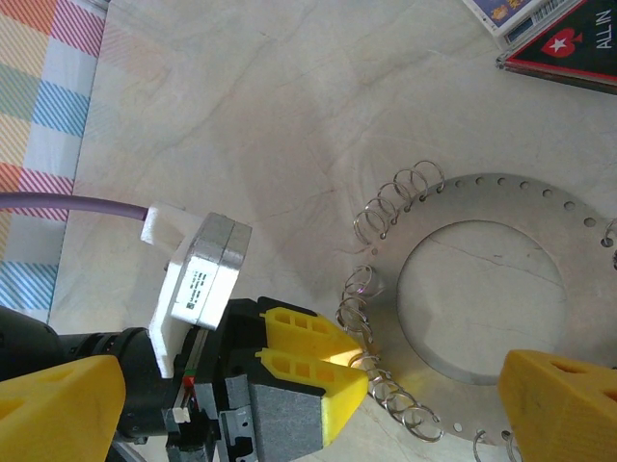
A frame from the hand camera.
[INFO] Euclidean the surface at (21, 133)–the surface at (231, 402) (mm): 763
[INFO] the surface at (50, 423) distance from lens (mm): 70
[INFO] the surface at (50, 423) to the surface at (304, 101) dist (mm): 294
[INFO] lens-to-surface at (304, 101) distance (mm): 320
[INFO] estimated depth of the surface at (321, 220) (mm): 287
